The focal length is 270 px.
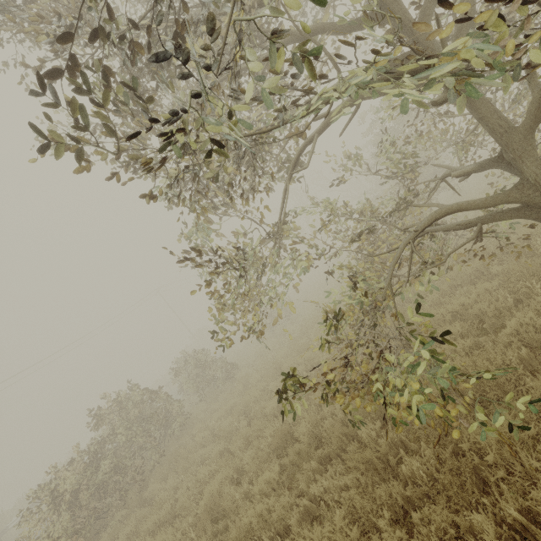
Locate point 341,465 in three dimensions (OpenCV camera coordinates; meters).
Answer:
(1.26, 3.48, 4.83)

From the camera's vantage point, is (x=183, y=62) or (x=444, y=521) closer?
(x=183, y=62)

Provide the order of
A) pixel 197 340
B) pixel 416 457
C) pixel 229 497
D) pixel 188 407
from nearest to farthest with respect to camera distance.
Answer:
pixel 416 457, pixel 229 497, pixel 188 407, pixel 197 340

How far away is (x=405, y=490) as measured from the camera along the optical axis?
12.1 feet

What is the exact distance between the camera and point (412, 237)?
12.5ft

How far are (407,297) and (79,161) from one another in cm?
942

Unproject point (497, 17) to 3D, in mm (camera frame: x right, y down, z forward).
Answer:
(1333, -1487, 1589)

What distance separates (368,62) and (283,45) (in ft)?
2.51

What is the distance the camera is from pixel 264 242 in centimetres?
464

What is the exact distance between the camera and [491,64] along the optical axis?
191 centimetres

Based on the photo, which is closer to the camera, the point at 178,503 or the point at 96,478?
the point at 178,503

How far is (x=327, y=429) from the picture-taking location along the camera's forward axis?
559 cm

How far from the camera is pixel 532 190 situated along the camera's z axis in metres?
3.42

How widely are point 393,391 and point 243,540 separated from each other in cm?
392

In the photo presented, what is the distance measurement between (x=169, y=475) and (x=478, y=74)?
12011 millimetres

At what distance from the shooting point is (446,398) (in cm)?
267

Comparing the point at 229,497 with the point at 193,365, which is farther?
the point at 193,365

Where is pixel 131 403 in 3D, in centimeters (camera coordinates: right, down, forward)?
(-580, 555, 1128)

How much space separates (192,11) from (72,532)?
13.1m

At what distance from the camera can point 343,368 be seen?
340 cm

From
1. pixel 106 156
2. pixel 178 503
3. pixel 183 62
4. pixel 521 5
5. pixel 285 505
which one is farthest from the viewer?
pixel 178 503

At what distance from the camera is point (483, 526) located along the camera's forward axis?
9.07ft

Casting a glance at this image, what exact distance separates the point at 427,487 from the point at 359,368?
63.1 inches
